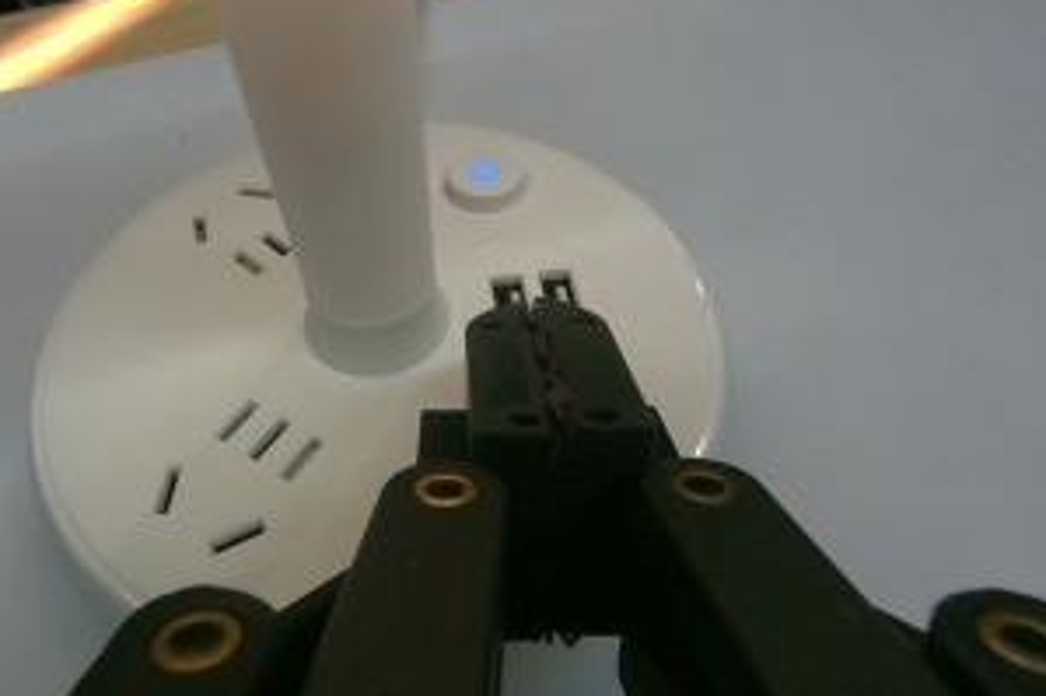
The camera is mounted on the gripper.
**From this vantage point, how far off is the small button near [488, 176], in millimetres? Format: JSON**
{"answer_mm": 147}

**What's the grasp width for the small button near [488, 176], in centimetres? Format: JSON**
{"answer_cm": 1.5}

